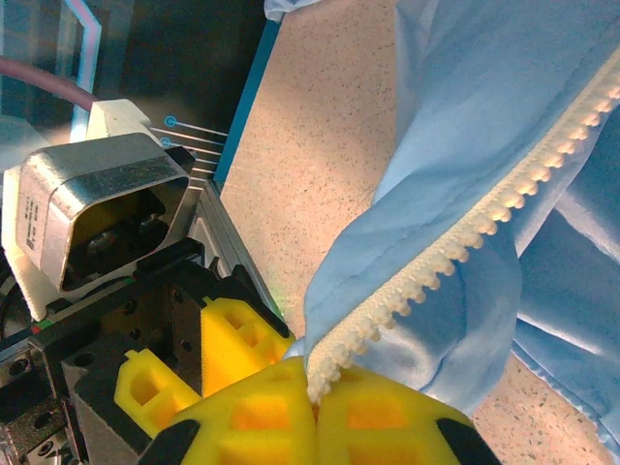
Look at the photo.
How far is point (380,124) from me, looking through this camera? About 341 millimetres.
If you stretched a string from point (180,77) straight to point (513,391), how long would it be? About 561 millimetres.
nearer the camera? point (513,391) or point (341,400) Point (341,400).
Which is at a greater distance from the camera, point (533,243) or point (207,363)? Point (533,243).
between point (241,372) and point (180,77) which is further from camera Point (180,77).
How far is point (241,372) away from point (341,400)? About 90 millimetres.
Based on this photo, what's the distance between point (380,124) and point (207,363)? About 260 millimetres.
